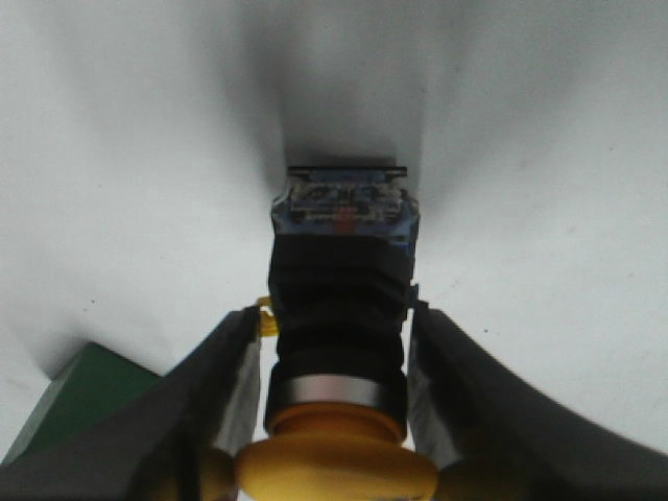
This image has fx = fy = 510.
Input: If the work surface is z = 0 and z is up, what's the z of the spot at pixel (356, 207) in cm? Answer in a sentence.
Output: The spot at pixel (356, 207) is 2.4cm above the work surface.
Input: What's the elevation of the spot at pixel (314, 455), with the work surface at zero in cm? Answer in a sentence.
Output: Relative to the work surface, the height of the spot at pixel (314, 455) is 8.4cm.
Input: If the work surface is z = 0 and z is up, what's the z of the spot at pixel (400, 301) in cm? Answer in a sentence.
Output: The spot at pixel (400, 301) is 4.3cm above the work surface.
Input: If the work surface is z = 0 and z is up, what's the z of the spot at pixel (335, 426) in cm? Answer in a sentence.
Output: Measured up from the work surface, the spot at pixel (335, 426) is at 7.3cm.
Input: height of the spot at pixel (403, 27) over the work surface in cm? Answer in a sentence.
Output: The spot at pixel (403, 27) is 0.0cm above the work surface.
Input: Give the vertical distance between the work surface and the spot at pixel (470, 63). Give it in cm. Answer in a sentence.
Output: The spot at pixel (470, 63) is 0.0cm above the work surface.
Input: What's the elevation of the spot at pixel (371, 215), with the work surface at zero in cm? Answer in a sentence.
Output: Relative to the work surface, the height of the spot at pixel (371, 215) is 2.6cm.
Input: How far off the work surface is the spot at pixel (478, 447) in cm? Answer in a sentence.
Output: Relative to the work surface, the height of the spot at pixel (478, 447) is 8.1cm.
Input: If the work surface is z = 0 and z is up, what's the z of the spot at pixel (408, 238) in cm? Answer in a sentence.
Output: The spot at pixel (408, 238) is 3.0cm above the work surface.
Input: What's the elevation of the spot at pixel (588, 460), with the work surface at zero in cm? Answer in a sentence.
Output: Relative to the work surface, the height of the spot at pixel (588, 460) is 8.8cm.
